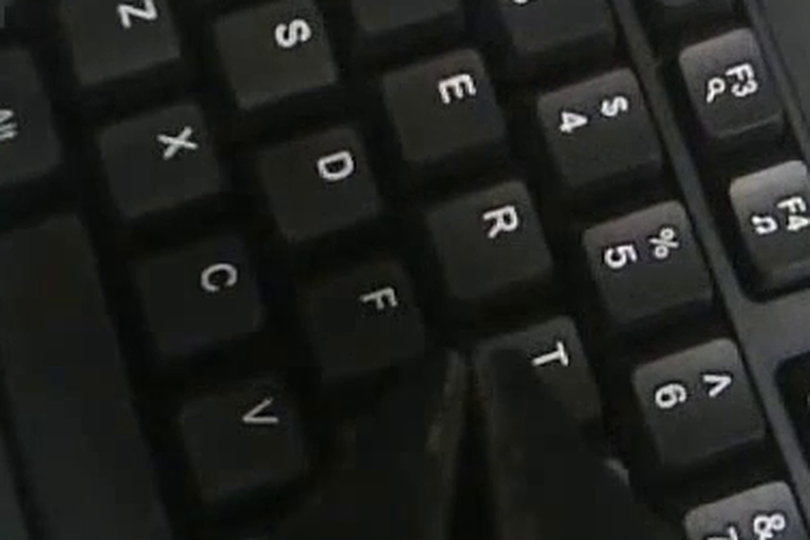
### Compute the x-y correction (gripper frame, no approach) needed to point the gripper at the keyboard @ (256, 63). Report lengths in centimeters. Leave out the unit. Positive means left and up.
2.8, 4.0

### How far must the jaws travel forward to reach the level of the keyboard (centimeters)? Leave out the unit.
3.7

